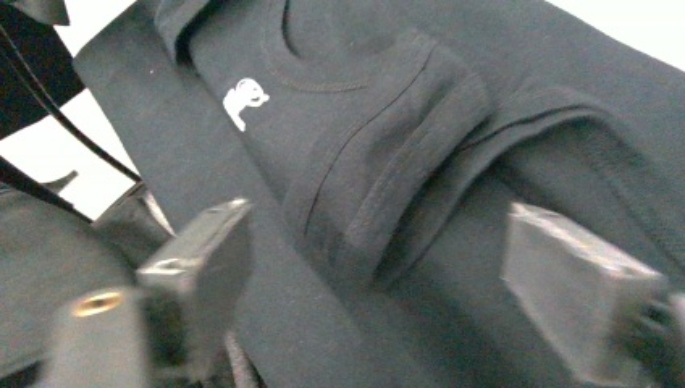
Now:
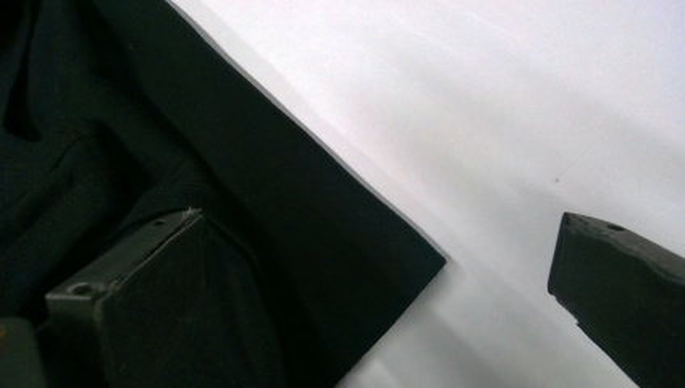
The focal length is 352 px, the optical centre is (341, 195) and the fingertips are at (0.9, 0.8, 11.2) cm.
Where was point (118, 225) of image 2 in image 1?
[488, 131]
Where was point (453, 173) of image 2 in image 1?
out of view
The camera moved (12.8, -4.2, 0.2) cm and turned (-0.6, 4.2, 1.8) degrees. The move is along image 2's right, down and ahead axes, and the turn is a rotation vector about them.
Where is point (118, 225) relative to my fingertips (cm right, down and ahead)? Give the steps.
Match in image 1: (488, 131)
Lens distortion: small
Corrected for the turn = (488, 131) rotated by (0.6, -4.2, -1.8) degrees = (457, 125)
Disparity in x = 457 - 118 = 339 px
Pixels from centre = 457 - 341 = 116 px
Depth = (focal length × move right - pixels from centre × move ahead) / disparity = (352 × 12.8 - 116 × 0.2) / 339 = (4505.6 - 23.2) / 339 = 4482.4 / 339 = 13.2 cm
Right of the camera = (x - centre x) × depth / focal length = (118 - 341) × 13.2 / 352 = -8.4 cm
Down from the camera = (y - centre y) × depth / focal length = (225 - 195) × 13.2 / 352 = 1.1 cm
From the fingertips = (right, down, depth) - fingertips = (-8.4, 1.1, 13.2) - (0.9, 0.8, 11.2) = (-9.3, 0.3, 2.0) cm
Would the fingertips close on that exact spot? no
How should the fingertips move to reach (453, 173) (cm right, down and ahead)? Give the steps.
Match in image 1: out of view, so can't triangulate
Estimated depth ≈ 13.8 cm
Right of the camera = (x - centre x) × depth / focal length = (453 - 341) × 13.8 / 352 = 4.4 cm
Down from the camera = (y - centre y) × depth / focal length = (173 - 195) × 13.8 / 352 = -0.9 cm
From the fingertips = (right, down, depth) - fingertips = (4.4, -0.9, 13.8) - (0.9, 0.8, 11.2) = (3.5, -1.7, 2.6) cm
Would the fingertips close on that exact spot? no
